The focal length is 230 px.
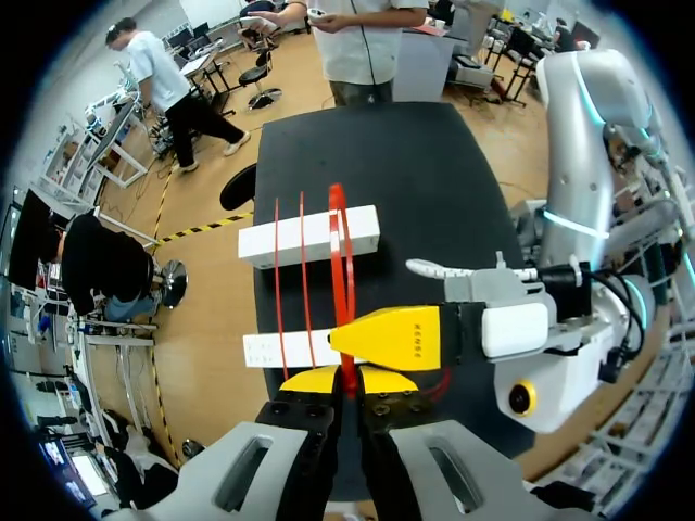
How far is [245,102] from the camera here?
1.778 meters

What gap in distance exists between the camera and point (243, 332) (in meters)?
1.247

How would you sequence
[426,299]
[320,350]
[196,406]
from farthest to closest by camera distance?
[196,406] → [426,299] → [320,350]

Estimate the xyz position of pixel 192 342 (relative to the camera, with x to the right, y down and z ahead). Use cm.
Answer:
(-110.8, 51.4, 125.5)

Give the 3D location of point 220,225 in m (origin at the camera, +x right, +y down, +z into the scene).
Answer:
(-0.940, -0.309, 1.434)

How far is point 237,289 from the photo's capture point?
4.312ft

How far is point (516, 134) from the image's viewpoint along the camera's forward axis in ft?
4.935

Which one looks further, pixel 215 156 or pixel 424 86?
pixel 215 156

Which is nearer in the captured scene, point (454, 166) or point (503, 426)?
point (503, 426)

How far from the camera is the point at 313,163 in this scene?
58.3 centimetres

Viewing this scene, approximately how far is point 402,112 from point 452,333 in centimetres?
76.7

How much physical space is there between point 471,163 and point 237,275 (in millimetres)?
1378

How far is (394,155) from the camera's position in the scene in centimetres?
57.4

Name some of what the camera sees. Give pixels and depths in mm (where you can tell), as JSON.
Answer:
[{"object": "red tape", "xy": [339, 250]}, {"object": "white box", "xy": [310, 236], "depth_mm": 416}]

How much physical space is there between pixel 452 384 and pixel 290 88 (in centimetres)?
265.0

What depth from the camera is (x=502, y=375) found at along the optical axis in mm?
131

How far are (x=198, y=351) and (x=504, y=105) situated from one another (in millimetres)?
3597

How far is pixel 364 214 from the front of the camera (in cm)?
42.0
